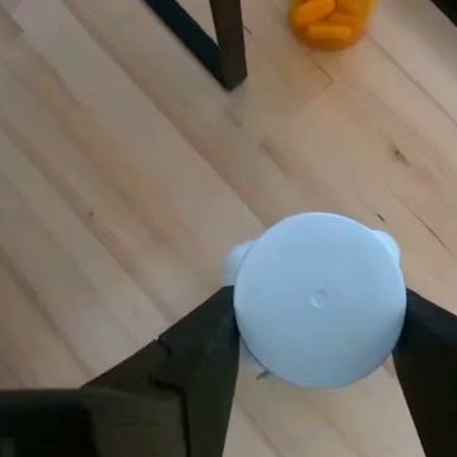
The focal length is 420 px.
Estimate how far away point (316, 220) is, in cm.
10.1
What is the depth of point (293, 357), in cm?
9.4
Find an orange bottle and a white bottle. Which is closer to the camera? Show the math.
Orange bottle: at (330, 19), depth ≈ 17.6 cm
White bottle: at (318, 299), depth ≈ 9.7 cm
Depths: 9.7 < 17.6
Closer: white bottle
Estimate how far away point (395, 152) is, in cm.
18.6
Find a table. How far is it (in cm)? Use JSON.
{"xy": [27, 229], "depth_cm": 17.6}
